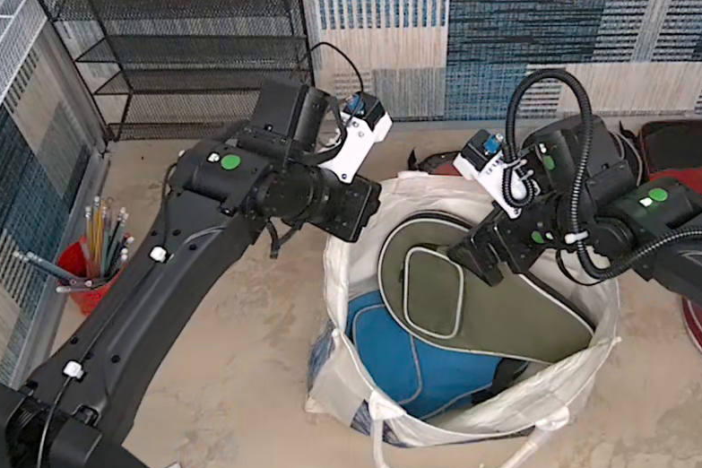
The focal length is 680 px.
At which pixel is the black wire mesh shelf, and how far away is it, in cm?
(138, 5), 107.5 cm
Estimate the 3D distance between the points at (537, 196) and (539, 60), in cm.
52.8
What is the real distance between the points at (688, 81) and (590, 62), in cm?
18.7
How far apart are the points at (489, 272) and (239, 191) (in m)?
0.30
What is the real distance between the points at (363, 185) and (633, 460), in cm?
51.2
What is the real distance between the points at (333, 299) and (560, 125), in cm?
29.2
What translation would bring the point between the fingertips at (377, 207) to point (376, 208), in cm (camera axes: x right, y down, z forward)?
-0.1, 0.1, -1.2
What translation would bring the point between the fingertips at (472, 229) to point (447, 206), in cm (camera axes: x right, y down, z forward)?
-2.6, -2.6, 3.9
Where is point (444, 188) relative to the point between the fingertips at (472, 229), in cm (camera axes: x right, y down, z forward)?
-3.3, -4.8, 0.2
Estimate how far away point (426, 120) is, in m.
1.26
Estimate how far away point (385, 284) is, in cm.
90.4
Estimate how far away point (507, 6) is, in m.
1.09
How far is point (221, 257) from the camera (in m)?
0.52
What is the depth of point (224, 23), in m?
1.11
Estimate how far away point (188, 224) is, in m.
0.52
